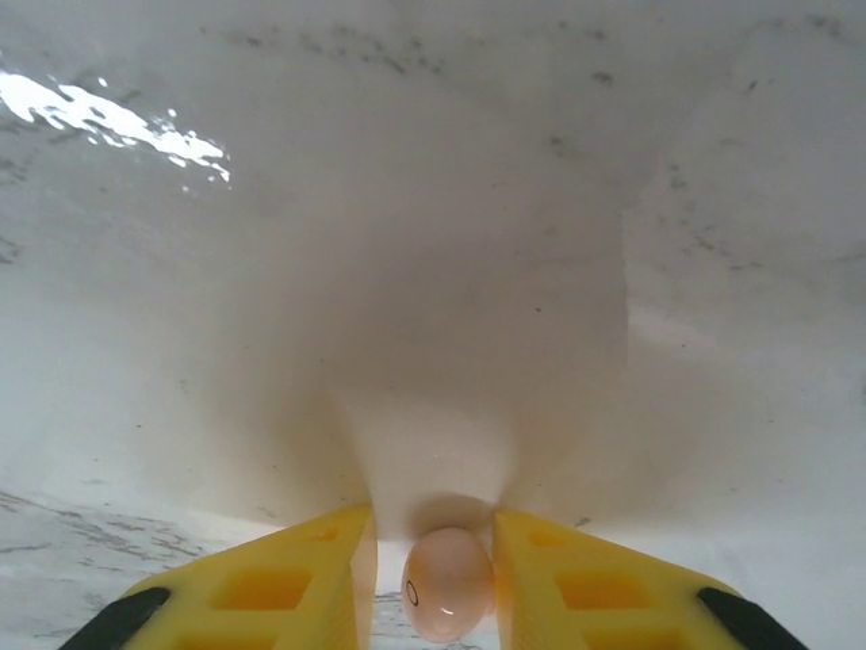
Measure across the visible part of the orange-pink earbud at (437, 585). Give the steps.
Physical span: about 1.5 cm
Edge pixels: (402, 585), (493, 585)
Apparent span = 493 - 402 = 91 px
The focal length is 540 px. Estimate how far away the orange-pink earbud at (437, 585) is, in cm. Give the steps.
Distance = focal length * physical span / apparent span = 540 * 1.5 / 91 = 8.9 cm
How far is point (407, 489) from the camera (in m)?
0.086
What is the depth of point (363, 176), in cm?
5.3
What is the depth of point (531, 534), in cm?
8.0
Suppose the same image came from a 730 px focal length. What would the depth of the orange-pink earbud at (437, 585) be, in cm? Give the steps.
Distance = focal length * physical span / apparent span = 730 * 1.5 / 91 = 12.0 cm
